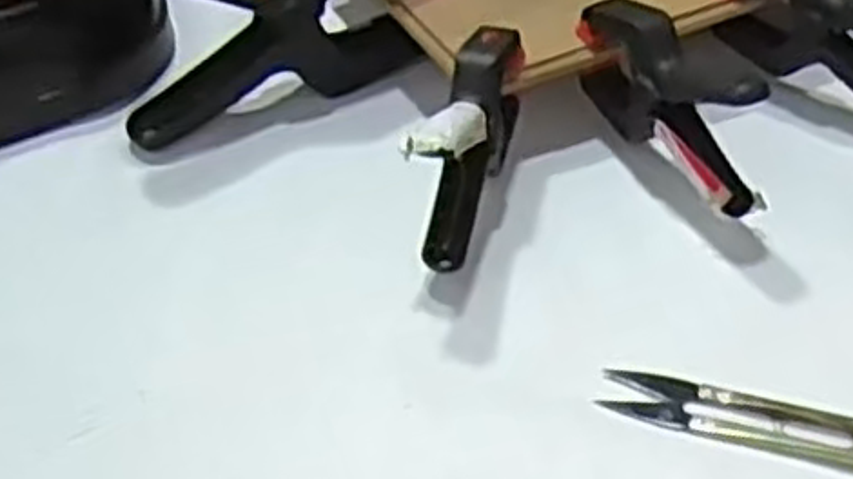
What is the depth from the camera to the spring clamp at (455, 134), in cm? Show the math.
Edge pixels: (517, 30), (424, 263)
Physical size across the line of sight ≈ 10.5 cm
Apparent size = √((517 - 424)² + (263 - 30)²) = 251 px
Focal length ≈ 1170 px
Distance = focal length × physical size / apparent size = 1170 × 10.5 / 251 = 48.9 cm
